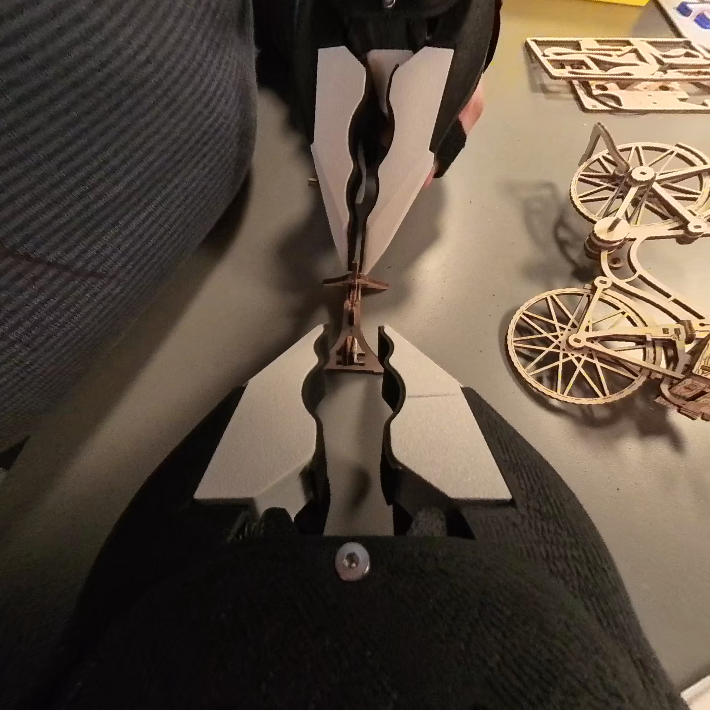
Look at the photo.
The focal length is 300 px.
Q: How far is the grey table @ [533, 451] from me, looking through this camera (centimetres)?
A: 7.4 cm
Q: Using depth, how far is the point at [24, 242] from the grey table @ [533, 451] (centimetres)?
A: 17.7 cm
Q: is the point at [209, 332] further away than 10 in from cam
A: no
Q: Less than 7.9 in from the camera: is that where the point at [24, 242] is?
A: yes
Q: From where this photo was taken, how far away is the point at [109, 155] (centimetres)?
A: 11.9 cm
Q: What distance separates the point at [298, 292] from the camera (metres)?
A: 0.183 m
